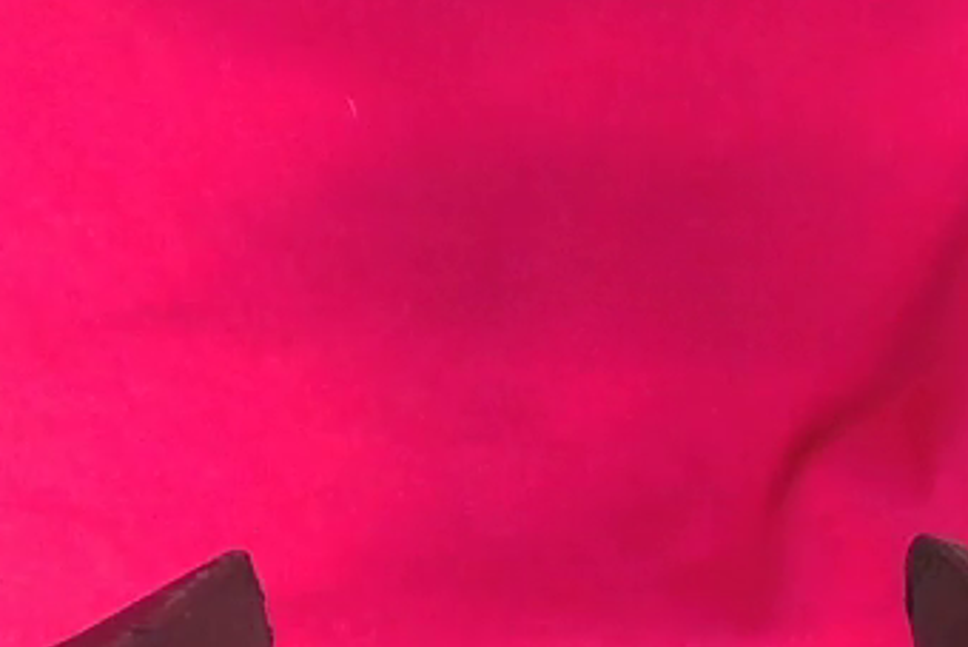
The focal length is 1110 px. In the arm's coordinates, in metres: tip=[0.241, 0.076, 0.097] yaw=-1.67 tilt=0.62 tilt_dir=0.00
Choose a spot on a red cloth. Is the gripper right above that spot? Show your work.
Red cloth: pixel (559, 192)
Where the gripper would land: (630, 405)
Gap right in the image: about -0.015 m
Gap up in the image: about 0.045 m
Image right, in the arm's axes = (cos(yaw), sin(yaw)) = (cos(-1.67), sin(-1.67)) = (-0.099, -0.995)
Image up, in the arm's axes = (-sin(yaw), cos(yaw)) = (0.995, -0.099)
Move = gap right * image right + gap up * image up = -0.015 * (-0.099, -0.995) + 0.045 * (0.995, -0.099) = (0.046, 0.010) m
Target = tip + move = (0.241, 0.076) + (0.046, 0.010) = (0.287, 0.086) m
Length of the move = sqrt(0.046^2 + 0.010^2) = 0.047 m
Lined up (within 0.02 m)? 0.047 >= 0.02, so no
